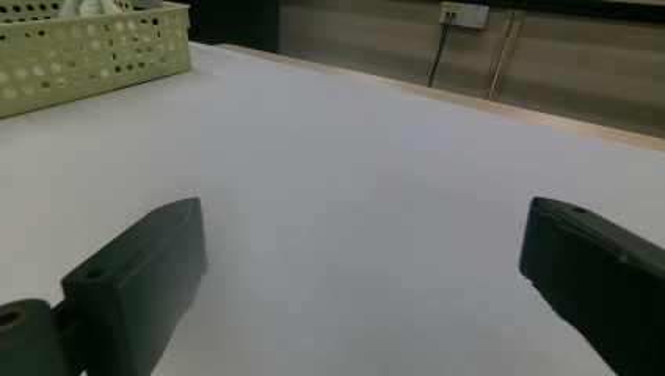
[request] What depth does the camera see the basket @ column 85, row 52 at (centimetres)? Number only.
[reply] 36.7
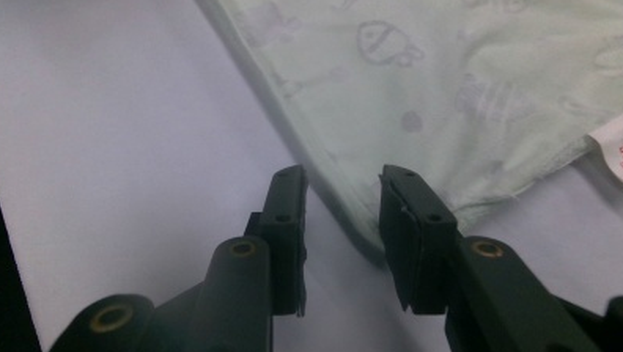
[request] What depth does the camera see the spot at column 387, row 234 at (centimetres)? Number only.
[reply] 8.6
